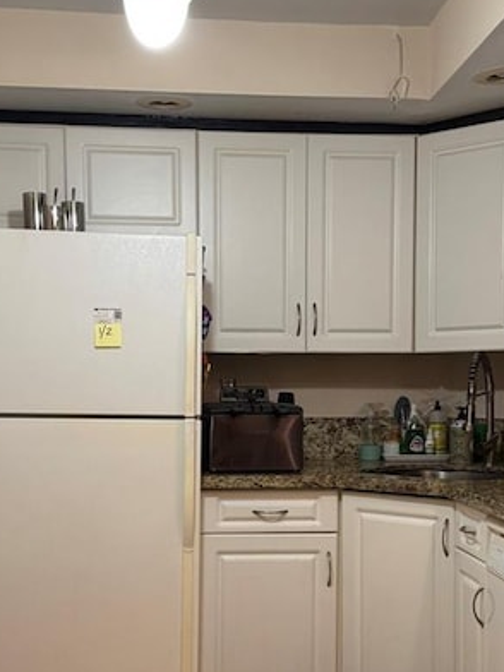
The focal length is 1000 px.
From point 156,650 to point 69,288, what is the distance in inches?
45.1

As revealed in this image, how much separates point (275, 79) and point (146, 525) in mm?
1518

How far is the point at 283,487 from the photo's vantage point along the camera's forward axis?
129 inches

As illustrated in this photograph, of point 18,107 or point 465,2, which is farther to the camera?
point 18,107

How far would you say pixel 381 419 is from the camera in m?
3.99

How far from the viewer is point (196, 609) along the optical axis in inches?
121

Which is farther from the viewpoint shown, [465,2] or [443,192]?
[443,192]

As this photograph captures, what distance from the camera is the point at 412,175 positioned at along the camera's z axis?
3.66m

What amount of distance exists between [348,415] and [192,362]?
1.09m

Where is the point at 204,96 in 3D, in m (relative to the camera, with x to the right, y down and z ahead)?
(-0.15, -0.79, 3.40)

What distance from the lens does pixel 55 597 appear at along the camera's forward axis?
3018 millimetres

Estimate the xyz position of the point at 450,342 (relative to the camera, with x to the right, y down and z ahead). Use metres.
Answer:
(0.70, 0.02, 3.53)

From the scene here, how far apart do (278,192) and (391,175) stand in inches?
16.3

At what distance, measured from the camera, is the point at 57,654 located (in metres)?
3.01

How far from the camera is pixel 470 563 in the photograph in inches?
112

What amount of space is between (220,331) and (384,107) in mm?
961

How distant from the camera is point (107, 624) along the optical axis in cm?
303

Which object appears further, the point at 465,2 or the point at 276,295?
the point at 276,295

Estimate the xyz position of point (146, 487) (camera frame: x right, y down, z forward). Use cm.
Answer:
(-32, 47, 306)

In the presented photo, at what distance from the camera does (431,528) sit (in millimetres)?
3074

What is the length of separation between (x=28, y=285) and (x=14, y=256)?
0.10 metres
